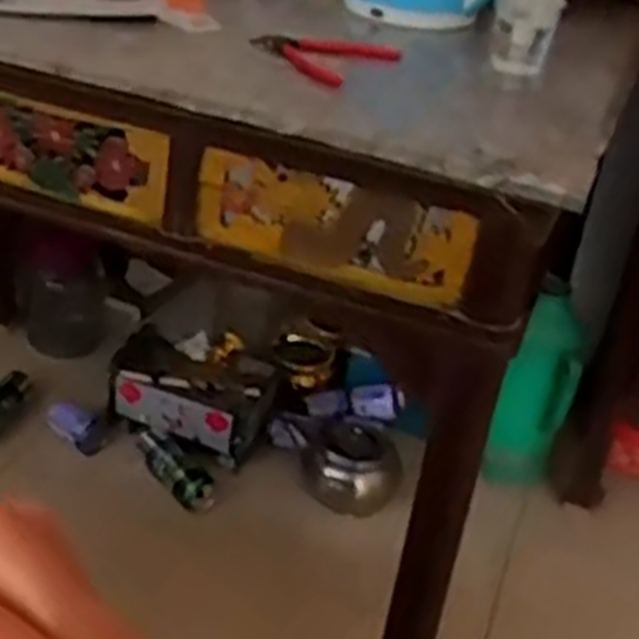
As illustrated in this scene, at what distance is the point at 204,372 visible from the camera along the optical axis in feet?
5.820

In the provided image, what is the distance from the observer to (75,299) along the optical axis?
6.780 feet

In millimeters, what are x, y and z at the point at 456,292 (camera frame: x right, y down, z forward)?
(123, -24, 922)

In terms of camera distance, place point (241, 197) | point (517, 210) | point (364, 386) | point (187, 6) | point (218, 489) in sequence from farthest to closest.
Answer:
point (364, 386)
point (218, 489)
point (187, 6)
point (241, 197)
point (517, 210)

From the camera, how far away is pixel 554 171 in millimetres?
913

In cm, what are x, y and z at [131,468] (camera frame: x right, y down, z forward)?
(-31.3, 24.9, 168.3)

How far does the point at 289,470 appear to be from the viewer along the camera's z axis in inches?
69.32

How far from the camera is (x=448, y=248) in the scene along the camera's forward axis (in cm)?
90.8

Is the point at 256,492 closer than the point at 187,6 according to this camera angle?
No

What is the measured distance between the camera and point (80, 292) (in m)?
2.045

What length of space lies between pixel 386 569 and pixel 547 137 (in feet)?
3.474

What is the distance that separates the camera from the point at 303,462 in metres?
1.771

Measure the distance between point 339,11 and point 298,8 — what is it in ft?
0.231

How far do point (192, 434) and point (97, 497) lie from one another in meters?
0.213

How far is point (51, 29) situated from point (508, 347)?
534 millimetres

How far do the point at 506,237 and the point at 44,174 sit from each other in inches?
18.43

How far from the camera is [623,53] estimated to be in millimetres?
1381

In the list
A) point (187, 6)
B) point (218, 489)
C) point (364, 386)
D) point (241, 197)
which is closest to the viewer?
point (241, 197)

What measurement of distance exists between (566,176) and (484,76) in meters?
0.304

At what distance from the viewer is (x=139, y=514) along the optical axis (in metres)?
1.653

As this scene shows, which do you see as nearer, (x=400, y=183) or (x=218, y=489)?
(x=400, y=183)

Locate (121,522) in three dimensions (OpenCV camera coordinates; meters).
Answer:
(-0.320, 0.329, 1.641)
